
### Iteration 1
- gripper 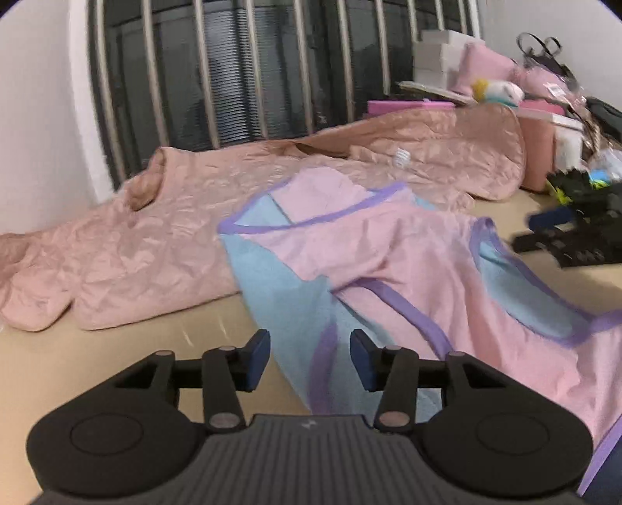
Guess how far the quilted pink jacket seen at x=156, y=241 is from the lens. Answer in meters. 0.333
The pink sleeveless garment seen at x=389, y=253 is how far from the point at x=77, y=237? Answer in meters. 0.531
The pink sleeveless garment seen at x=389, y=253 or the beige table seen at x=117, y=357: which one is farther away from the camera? pink sleeveless garment
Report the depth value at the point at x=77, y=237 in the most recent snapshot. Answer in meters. 0.412
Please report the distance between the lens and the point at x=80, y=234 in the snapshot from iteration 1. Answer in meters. 0.425

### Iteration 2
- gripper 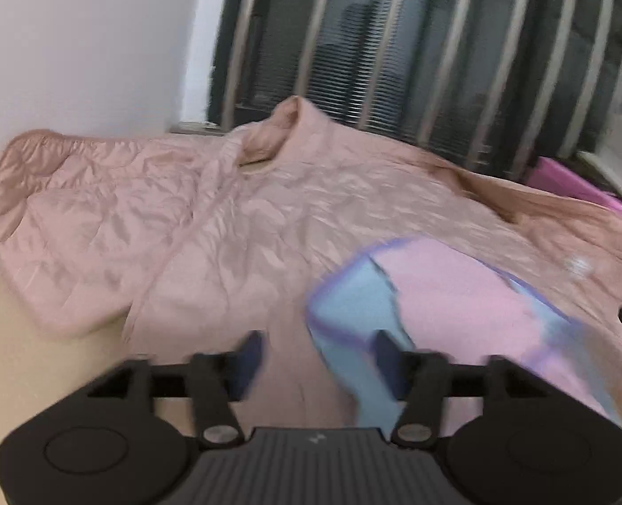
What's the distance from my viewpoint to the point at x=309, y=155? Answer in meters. 0.534
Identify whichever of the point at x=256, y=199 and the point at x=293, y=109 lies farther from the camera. point at x=293, y=109
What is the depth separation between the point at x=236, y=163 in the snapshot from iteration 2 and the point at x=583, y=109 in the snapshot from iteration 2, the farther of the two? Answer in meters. 0.174

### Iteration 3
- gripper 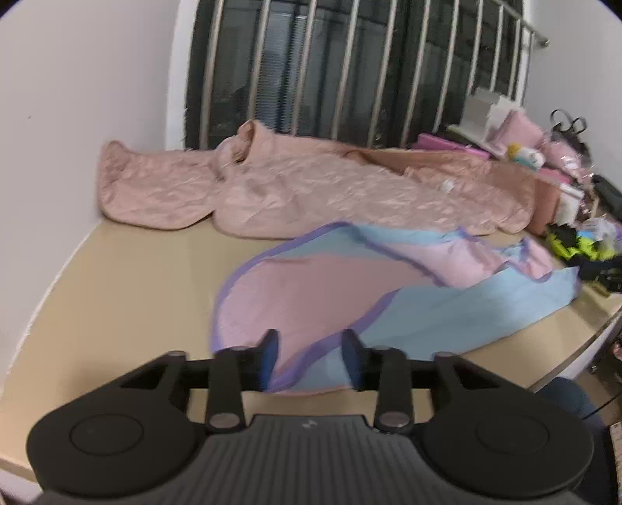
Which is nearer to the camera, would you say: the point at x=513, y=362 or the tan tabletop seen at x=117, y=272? point at x=513, y=362

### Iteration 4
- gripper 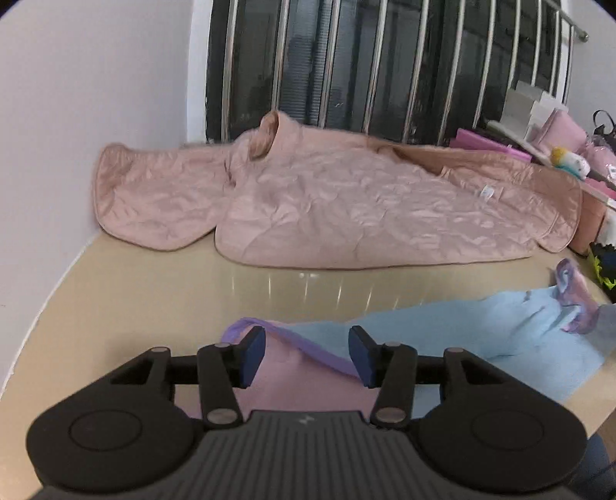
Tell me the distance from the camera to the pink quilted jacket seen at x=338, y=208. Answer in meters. 0.402
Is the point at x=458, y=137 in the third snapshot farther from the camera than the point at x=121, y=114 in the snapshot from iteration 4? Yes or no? yes
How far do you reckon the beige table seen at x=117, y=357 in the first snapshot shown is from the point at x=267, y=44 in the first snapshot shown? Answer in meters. 0.826
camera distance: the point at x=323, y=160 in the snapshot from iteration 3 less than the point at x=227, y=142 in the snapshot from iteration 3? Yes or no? no
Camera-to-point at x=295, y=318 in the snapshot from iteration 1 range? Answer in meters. 0.203
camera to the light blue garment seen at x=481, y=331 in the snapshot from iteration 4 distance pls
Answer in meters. 0.227
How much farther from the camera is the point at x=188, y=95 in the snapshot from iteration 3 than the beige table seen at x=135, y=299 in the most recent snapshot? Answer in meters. 0.506
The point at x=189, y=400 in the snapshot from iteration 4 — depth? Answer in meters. 0.161
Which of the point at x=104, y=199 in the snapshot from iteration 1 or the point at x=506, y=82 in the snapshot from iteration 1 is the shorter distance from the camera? point at x=506, y=82 in the snapshot from iteration 1
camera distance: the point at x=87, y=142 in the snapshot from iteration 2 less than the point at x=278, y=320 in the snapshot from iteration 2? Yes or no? no
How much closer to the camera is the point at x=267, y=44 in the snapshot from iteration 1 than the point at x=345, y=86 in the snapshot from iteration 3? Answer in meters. 0.134
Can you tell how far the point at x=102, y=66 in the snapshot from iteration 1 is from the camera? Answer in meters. 0.457
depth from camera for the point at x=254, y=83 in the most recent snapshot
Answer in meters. 0.687
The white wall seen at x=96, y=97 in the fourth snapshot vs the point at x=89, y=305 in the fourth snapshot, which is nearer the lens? point at x=89, y=305 in the fourth snapshot
